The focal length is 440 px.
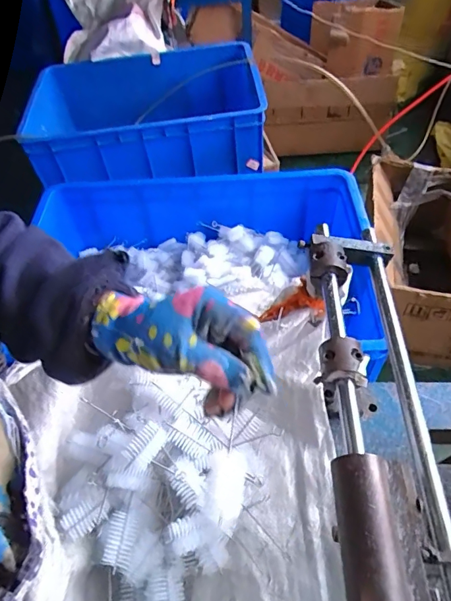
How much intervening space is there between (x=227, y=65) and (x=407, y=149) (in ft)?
3.071

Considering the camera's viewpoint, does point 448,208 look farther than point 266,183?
Yes

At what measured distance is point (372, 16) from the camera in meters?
1.561

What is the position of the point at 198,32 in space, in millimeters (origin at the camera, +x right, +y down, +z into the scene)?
(-95, -952, 1562)

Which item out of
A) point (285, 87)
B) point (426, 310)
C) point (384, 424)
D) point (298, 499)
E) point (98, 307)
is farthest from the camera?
point (285, 87)

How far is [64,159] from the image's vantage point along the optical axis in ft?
3.561

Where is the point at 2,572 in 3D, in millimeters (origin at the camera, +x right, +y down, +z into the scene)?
(-116, 142, 230)

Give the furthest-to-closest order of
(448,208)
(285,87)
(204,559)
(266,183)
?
(285,87) > (448,208) > (266,183) > (204,559)

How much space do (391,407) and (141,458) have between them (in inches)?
10.27

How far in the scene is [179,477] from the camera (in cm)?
38.3

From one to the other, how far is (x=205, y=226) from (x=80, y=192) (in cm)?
27.4

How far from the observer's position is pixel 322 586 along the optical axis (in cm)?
36.7

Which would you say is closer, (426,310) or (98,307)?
(98,307)

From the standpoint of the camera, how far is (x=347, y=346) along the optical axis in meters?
0.377

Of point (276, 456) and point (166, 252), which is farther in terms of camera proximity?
point (166, 252)

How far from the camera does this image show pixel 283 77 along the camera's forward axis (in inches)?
65.57

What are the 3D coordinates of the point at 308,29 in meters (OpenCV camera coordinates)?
(0.298, -0.974, 1.583)

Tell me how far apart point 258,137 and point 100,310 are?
896 mm

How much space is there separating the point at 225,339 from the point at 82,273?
0.127 meters

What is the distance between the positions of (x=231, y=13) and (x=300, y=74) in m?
0.321

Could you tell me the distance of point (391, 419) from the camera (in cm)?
45.6

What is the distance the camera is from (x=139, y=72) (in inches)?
53.49

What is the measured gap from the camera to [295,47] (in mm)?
1643
